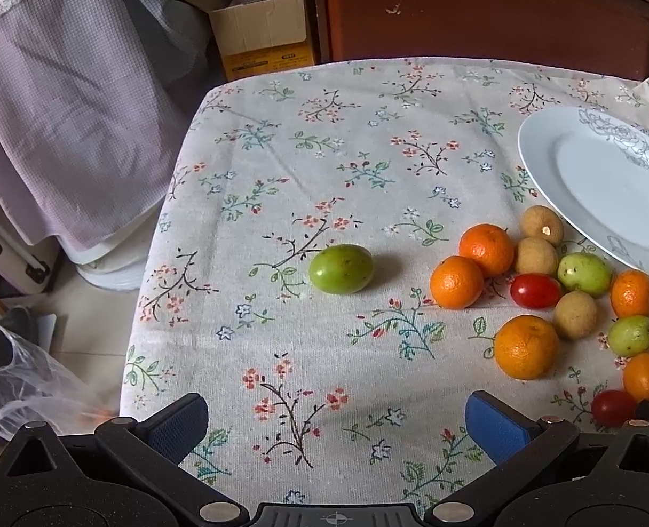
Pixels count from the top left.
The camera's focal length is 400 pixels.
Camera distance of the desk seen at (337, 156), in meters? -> 0.299 m.
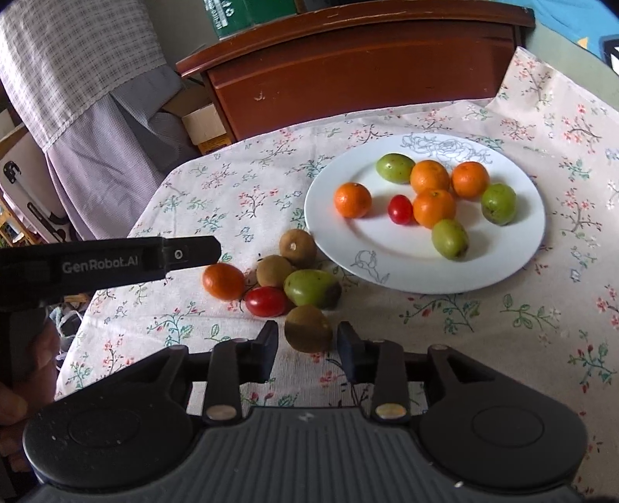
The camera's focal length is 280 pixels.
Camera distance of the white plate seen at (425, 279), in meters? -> 0.163 m.
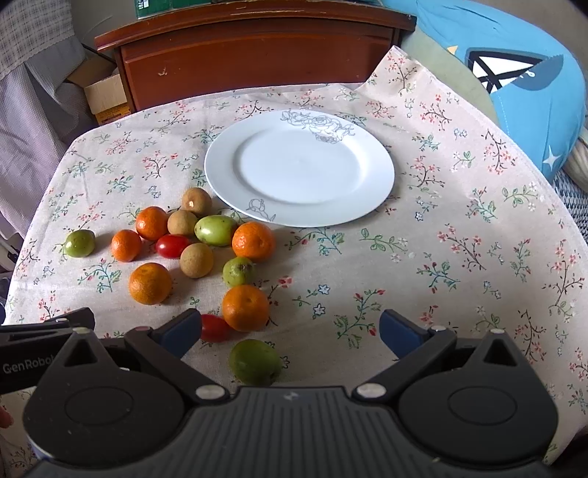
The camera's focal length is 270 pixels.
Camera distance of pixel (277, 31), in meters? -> 0.305 m.
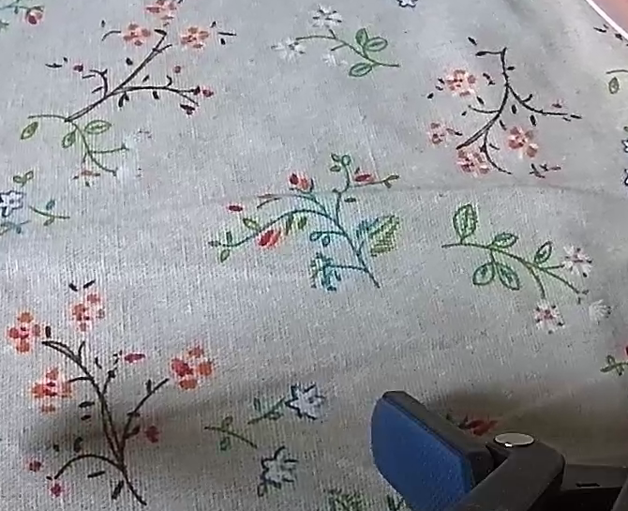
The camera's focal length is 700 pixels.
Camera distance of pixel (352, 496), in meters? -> 0.160 m.
